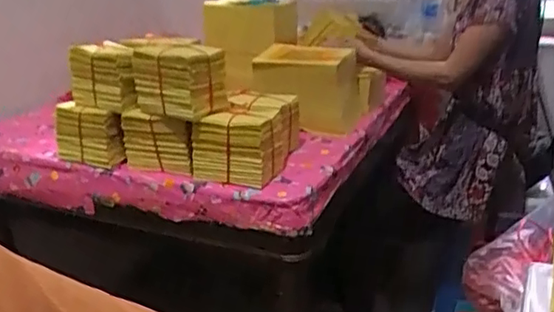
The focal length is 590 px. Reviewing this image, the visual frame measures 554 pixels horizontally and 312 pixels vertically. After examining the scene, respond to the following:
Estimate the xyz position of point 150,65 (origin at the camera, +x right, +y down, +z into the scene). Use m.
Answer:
(-0.265, -0.189, 1.226)

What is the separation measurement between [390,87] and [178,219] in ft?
2.88

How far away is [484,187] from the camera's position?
1.58 metres

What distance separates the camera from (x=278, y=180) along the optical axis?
4.299ft

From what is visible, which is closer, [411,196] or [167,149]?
[167,149]

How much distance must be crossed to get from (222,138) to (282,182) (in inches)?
6.90

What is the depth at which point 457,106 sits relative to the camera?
168.3 cm

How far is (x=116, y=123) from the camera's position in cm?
135.1

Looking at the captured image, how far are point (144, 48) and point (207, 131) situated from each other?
9.20 inches

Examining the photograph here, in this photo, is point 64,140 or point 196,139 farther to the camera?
point 64,140

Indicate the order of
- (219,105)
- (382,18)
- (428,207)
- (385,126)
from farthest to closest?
(382,18), (385,126), (428,207), (219,105)

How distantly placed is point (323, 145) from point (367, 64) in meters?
0.33

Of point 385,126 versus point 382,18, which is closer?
point 385,126

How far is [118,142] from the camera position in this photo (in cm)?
137.0

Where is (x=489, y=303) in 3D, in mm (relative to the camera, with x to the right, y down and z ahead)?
(488, 339, 1348)

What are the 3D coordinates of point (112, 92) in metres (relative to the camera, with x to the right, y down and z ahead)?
(-0.371, -0.142, 1.323)

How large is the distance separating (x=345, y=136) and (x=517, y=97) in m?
0.46

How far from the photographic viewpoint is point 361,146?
1.41m

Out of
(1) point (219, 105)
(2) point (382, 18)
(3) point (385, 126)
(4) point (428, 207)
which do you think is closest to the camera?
(1) point (219, 105)

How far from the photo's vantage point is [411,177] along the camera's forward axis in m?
1.73

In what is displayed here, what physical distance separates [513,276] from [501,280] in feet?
0.09

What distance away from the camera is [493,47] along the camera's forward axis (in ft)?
4.81

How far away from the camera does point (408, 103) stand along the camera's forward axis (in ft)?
6.45
